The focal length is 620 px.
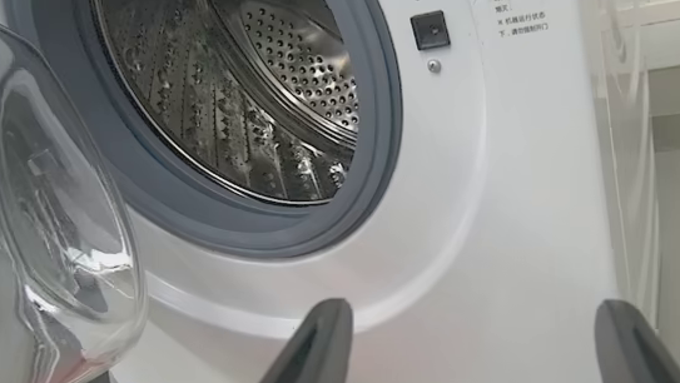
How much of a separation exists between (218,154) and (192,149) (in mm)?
41

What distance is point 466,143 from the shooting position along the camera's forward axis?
0.40 metres

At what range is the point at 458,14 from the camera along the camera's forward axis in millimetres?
357

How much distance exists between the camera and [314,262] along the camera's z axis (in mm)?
522

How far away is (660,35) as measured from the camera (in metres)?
0.98

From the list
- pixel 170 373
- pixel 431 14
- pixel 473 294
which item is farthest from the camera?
pixel 170 373

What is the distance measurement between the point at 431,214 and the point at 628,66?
0.680ft

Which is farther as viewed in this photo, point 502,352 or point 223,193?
point 223,193

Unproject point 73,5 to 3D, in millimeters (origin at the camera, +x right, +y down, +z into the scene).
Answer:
(-201, -142, 515)

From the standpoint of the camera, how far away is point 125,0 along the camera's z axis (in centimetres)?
58.2

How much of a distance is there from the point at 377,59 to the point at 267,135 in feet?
1.28

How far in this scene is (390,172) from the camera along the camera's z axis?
17.49 inches

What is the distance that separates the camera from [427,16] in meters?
0.37

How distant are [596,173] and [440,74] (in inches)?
4.53

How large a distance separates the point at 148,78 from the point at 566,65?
415 mm

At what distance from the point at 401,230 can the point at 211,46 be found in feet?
1.32

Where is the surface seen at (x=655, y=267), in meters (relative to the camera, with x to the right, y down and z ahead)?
(0.363, 0.088, 0.650)

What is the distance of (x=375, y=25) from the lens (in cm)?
38.4

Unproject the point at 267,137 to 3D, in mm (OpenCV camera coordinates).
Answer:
(-82, -64, 766)

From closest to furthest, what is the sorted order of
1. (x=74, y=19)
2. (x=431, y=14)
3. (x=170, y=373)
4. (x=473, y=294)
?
(x=431, y=14) < (x=473, y=294) < (x=74, y=19) < (x=170, y=373)

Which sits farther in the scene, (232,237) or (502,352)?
(232,237)

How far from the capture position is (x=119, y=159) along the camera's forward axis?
551 millimetres

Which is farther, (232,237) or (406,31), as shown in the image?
(232,237)
